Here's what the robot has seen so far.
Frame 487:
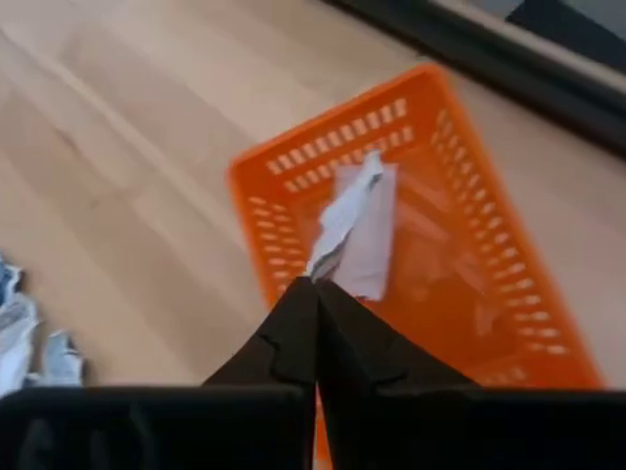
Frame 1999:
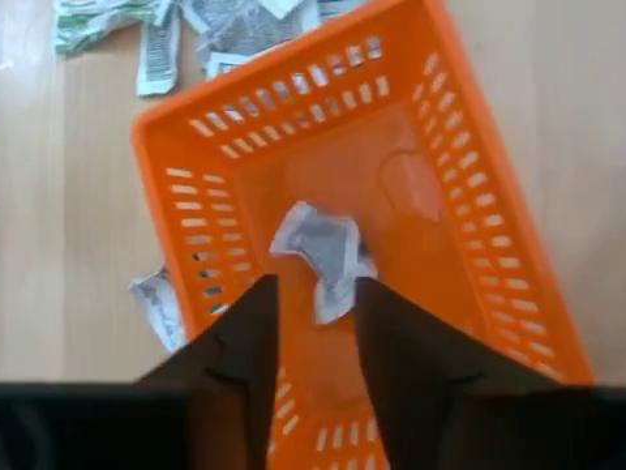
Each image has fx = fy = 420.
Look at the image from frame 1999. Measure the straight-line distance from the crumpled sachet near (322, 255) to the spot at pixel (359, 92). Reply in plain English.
Measured point to point, the crumpled sachet near (322, 255) and the spot at pixel (359, 92) are 2.9 in apart.
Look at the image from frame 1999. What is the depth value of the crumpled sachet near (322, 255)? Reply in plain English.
From the lens, the crumpled sachet near (322, 255) is about 7.6 in away.
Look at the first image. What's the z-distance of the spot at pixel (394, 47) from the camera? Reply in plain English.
Along the camera's viewing axis, the spot at pixel (394, 47) is 10.3 in out.
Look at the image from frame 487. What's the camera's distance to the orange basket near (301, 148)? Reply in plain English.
The distance between the camera and the orange basket near (301, 148) comes out to 8.7 in.
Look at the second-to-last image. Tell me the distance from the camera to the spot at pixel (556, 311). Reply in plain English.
Seen from the camera, the spot at pixel (556, 311) lies at a depth of 6.6 in.
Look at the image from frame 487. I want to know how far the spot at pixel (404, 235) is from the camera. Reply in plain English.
The image puts the spot at pixel (404, 235) at a depth of 9.4 in.
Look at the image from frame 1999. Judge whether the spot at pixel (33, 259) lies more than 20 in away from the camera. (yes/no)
No
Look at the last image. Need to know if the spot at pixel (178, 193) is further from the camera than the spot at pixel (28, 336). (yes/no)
No
